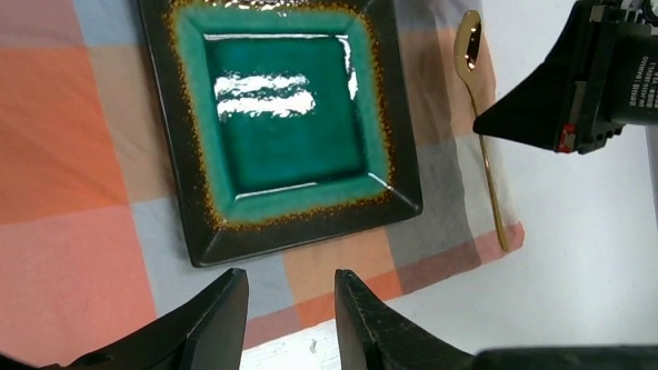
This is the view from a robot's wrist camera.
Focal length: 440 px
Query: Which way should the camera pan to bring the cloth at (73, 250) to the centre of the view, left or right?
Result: Left
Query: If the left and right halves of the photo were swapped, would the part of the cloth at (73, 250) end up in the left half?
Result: No
